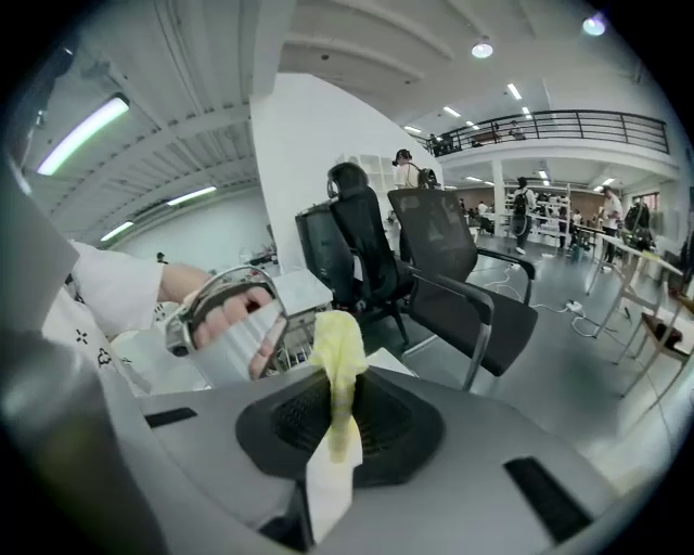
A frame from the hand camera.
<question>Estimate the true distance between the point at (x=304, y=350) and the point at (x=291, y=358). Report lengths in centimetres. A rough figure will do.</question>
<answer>13</answer>
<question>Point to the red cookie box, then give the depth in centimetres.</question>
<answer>Not in this picture.</answer>
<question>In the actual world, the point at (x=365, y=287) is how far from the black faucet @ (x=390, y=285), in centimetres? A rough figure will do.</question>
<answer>No black faucet in this image.</answer>
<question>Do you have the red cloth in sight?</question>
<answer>Nope.</answer>
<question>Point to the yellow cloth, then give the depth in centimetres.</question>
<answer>(x=338, y=343), 10 cm</answer>
